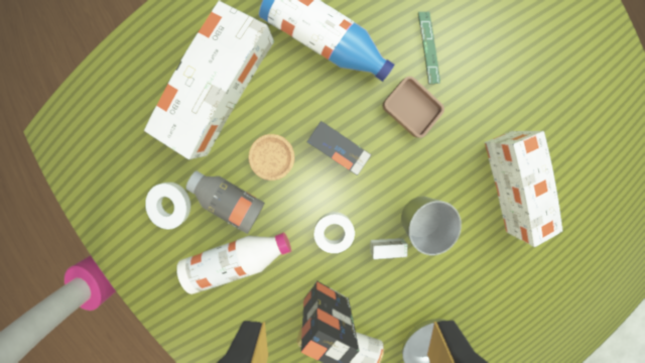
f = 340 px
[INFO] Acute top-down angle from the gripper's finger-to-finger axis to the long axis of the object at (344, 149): 33°
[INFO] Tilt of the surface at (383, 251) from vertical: 88°
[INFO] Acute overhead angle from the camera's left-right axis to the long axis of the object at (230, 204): 30°
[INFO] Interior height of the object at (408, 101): 16 millimetres
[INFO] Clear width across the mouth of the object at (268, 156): 56 millimetres
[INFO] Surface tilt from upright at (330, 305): 0°
